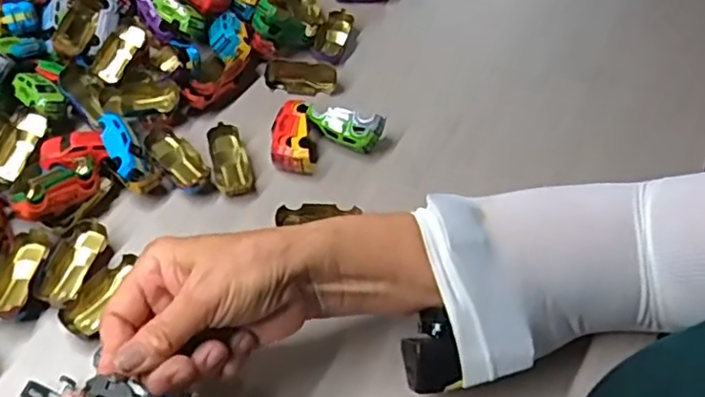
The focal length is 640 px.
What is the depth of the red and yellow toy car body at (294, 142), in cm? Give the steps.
Edge pixels: (295, 99), (295, 174)
Actual size ≈ 6.2 cm
Size in pixels = 174 - 99 = 75 px
Distance = focal length × actual size / size in pixels = 640 × 6.2 / 75 = 52.9 cm
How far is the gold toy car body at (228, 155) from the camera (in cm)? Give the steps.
Edge pixels: (221, 122), (238, 196)
Actual size ≈ 6.3 cm
Size in pixels = √((238 - 221)² + (196 - 122)²) = 76 px
Distance = focal length × actual size / size in pixels = 640 × 6.3 / 76 = 53.1 cm
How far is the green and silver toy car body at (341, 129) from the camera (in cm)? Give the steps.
Edge pixels: (306, 112), (385, 128)
Actual size ≈ 6.7 cm
Size in pixels = √((385 - 306)² + (128 - 112)²) = 81 px
Distance = focal length × actual size / size in pixels = 640 × 6.7 / 81 = 52.9 cm
